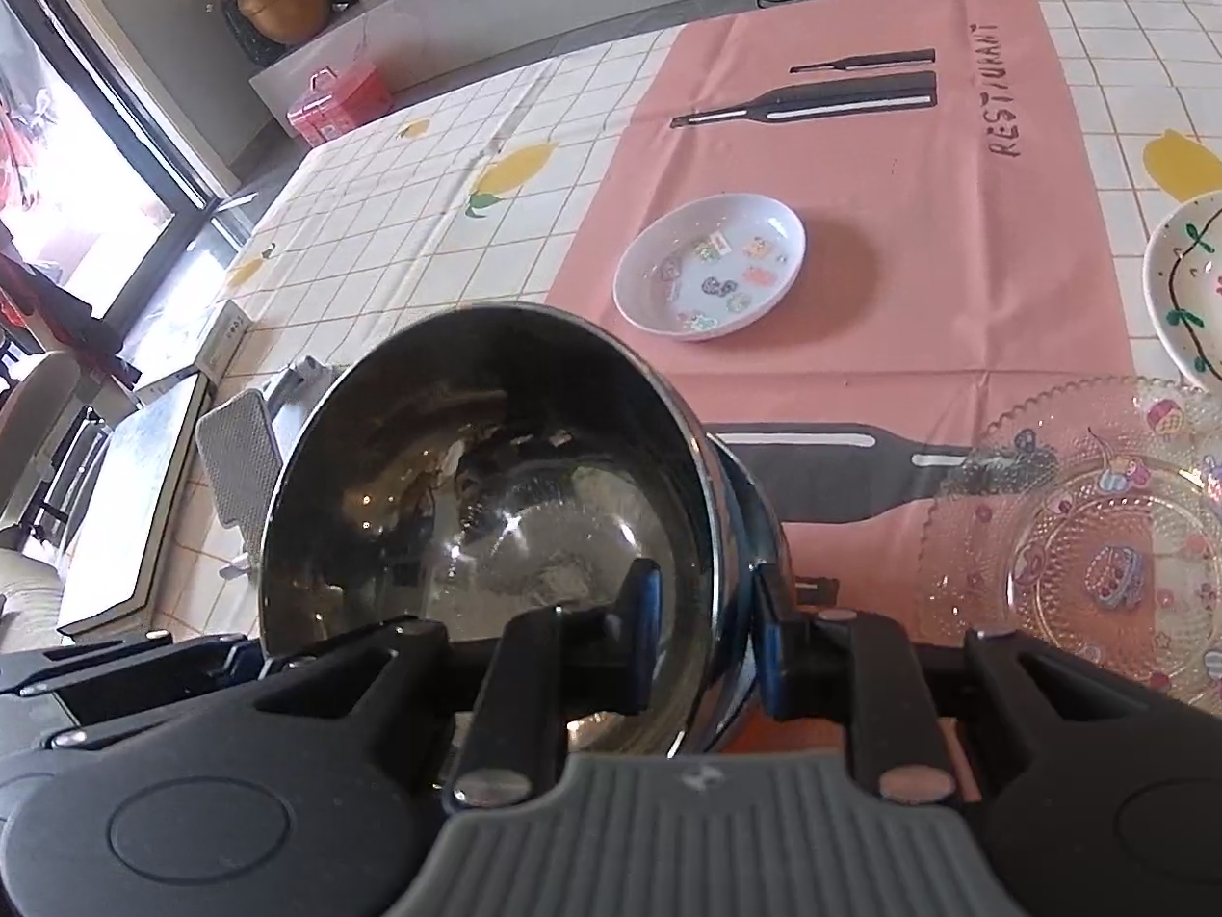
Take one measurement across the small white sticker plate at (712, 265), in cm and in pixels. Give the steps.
Physical size ≈ 9.9 cm
Opposite edges: (617, 307), (805, 227)
Size in pixels = √((805 − 617)² + (307 − 227)²) = 204 px
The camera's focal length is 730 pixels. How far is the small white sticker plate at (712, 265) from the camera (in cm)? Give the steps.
Depth = focal length × physical size / size in pixels = 730 × 9.9 / 204 = 35.4 cm
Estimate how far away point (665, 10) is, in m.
1.617
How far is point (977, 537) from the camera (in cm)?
23.0
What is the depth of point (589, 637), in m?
0.096
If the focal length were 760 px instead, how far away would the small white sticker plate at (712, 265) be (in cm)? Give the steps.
Depth = focal length × physical size / size in pixels = 760 × 9.9 / 204 = 36.9 cm
